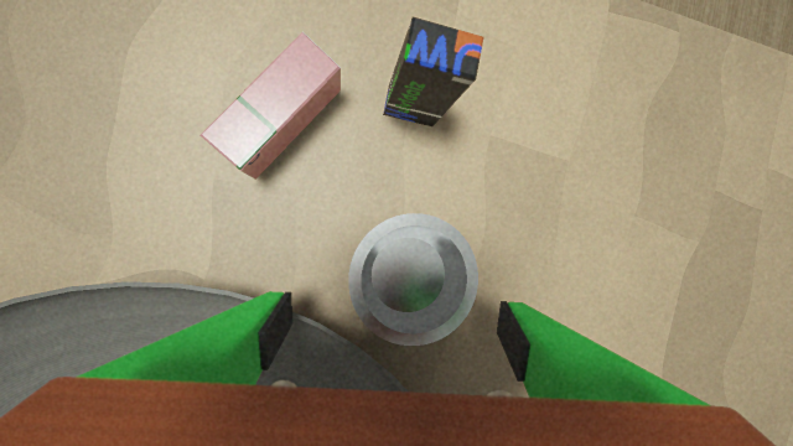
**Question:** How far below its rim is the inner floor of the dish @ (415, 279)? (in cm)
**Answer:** 1.3 centimeters.

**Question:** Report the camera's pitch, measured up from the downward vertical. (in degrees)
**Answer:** 9 deg.

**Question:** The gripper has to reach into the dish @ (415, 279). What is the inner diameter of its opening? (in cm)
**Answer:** 4.1 centimeters.

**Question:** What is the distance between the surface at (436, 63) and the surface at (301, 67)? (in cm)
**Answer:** 5.0 centimeters.

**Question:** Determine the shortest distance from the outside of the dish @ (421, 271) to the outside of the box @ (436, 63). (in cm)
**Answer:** 3.9 centimeters.

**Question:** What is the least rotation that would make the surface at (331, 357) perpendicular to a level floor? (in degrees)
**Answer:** 59 deg.

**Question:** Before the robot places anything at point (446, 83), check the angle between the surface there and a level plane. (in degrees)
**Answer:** 90 deg.

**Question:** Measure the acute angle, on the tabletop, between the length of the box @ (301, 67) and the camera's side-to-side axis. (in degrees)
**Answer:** 48 deg.

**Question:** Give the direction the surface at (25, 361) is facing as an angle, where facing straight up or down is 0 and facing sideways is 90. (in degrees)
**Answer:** 23 deg.

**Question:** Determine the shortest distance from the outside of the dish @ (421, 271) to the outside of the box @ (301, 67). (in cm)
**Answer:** 4.7 centimeters.

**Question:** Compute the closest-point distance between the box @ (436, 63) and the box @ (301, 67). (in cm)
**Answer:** 1.9 centimeters.

